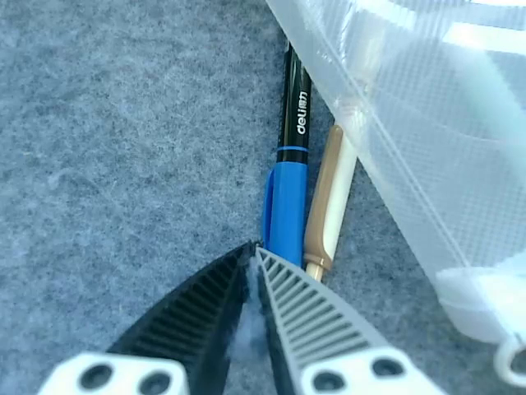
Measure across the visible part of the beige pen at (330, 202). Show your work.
Physical size ≈ 1.2 cm
Edge pixels: (313, 199), (345, 206)
Size in pixels = √((345 - 313)² + (206 - 199)²) = 33 px
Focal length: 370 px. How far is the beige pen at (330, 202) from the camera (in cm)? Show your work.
Depth = focal length × physical size / size in pixels = 370 × 1.2 / 33 = 13.5 cm
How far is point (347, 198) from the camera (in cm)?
13.1
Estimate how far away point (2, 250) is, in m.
0.15
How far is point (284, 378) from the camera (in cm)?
8.5
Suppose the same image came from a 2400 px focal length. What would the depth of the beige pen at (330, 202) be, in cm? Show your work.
Depth = focal length × physical size / size in pixels = 2400 × 1.2 / 33 = 87.3 cm
